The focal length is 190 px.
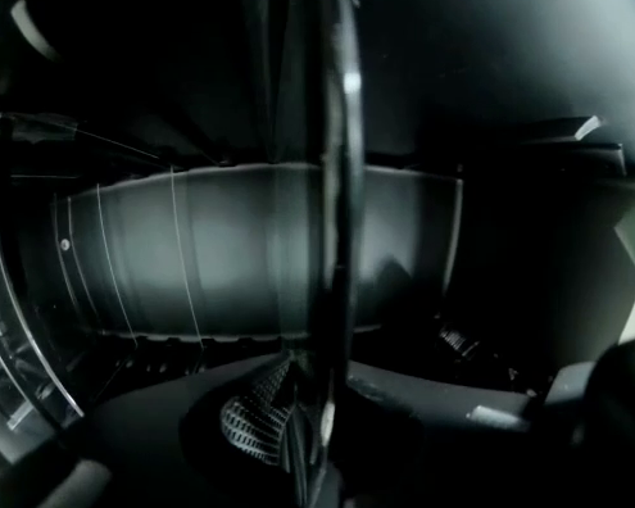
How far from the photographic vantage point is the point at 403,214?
0.292 metres

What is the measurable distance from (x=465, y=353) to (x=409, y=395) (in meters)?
0.274

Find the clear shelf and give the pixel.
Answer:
(334, 171)

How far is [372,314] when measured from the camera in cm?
32.0

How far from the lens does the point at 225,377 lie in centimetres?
7.2

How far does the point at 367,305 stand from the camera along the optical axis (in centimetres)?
31.5

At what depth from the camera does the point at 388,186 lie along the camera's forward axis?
27.9cm

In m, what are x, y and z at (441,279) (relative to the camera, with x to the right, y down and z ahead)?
(0.229, 0.044, 0.329)

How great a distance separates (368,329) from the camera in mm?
321

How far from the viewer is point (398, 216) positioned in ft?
0.956

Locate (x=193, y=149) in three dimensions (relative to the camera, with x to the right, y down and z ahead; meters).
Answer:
(-0.129, -0.114, 0.167)

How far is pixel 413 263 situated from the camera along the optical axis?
0.313m
